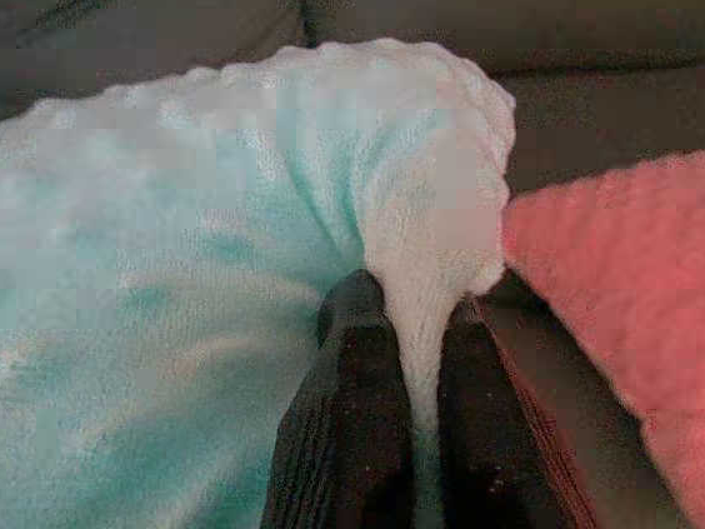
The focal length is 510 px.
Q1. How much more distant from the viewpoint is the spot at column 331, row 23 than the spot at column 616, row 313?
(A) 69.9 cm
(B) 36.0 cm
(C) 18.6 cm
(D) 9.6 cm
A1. (C)

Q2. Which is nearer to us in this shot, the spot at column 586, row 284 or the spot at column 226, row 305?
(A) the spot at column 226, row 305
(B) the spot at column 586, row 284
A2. (A)

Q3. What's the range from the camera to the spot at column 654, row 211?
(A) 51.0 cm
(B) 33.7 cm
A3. (B)

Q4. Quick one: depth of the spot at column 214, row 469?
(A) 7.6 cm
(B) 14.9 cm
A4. (A)

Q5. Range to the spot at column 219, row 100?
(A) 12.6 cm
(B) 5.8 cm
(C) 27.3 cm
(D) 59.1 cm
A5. (A)

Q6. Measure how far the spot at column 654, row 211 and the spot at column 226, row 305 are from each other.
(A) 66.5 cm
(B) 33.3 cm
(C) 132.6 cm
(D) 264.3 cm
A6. (B)

